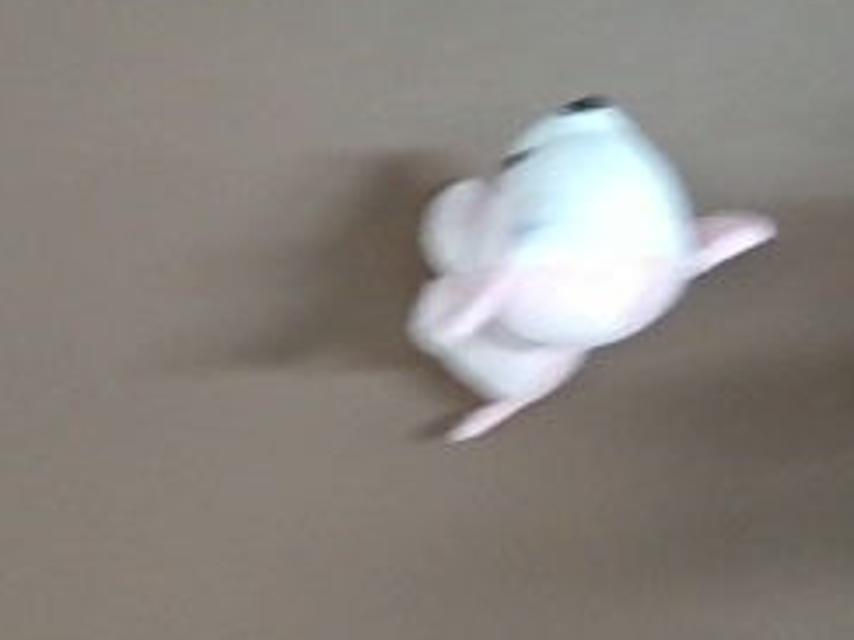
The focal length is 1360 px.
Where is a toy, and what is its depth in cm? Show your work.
Position in the image: (561, 253)
Opposite edges: (498, 176), (617, 340)
Apparent span = √((617 − 498)² + (340 − 176)²) = 203 px
Physical span ≈ 9.5 cm
Depth = focal length × physical span ÷ apparent span = 1360 × 9.5 ÷ 203 = 63.6 cm
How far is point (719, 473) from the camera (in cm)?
80.7
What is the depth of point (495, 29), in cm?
74.7
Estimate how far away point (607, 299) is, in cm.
61.2
